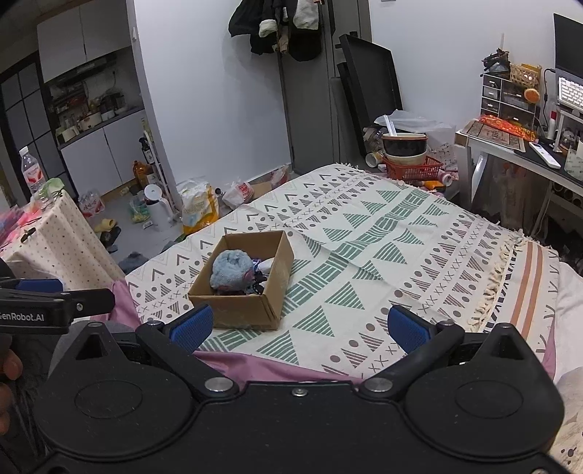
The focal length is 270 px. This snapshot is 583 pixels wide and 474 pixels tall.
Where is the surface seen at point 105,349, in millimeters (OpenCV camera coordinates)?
(-58, 32, 61)

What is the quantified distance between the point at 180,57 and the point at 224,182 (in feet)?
2.855

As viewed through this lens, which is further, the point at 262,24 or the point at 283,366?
the point at 262,24

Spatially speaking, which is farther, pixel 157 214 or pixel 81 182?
pixel 81 182

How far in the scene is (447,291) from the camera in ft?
1.609

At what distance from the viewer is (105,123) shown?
6.103ft

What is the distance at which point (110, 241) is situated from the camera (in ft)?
5.104

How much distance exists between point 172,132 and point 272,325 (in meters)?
1.367

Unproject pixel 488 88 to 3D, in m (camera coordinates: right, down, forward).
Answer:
(0.663, -0.533, 0.671)

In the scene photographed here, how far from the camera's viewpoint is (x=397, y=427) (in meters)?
0.042

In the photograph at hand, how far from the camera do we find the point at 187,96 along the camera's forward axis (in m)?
1.312

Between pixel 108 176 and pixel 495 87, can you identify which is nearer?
pixel 495 87

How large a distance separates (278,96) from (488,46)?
140.3 cm

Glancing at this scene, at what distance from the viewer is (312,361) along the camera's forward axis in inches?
16.26

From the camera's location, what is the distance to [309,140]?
70.79 inches

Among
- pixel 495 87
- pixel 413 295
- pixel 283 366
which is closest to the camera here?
pixel 283 366

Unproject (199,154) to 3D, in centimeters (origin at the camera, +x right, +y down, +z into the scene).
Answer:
(-61.2, -52.1, 153.2)

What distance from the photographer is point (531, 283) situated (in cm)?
43.2

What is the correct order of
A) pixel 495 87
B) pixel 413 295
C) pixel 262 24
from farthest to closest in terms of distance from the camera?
pixel 262 24, pixel 495 87, pixel 413 295

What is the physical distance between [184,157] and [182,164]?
0.136 ft

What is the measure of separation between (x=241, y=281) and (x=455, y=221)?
565mm

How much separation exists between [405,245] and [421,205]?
0.650 ft

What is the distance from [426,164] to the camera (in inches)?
32.57
